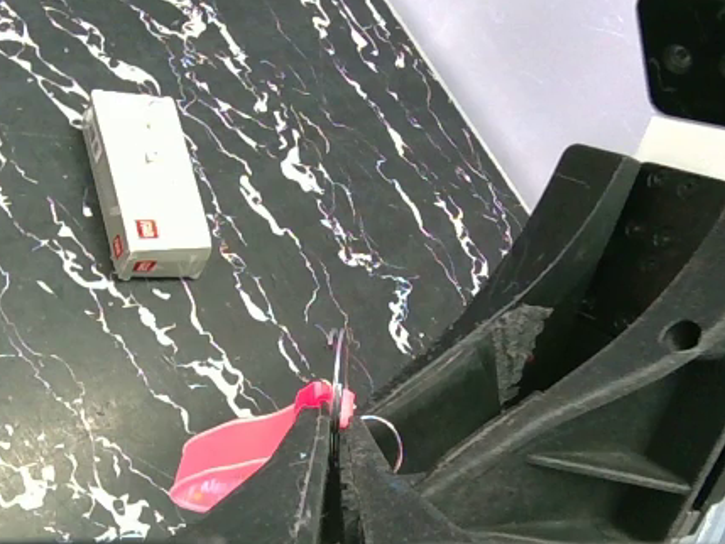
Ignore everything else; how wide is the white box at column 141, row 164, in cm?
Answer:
About 5.9 centimetres.
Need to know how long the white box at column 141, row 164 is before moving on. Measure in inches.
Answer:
About 4.7 inches.
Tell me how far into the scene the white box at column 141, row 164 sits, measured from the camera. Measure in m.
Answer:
About 0.403 metres.
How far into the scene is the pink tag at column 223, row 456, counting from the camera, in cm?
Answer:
About 20.8 centimetres.
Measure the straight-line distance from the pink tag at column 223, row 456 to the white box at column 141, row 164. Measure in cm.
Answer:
About 25.7 centimetres.
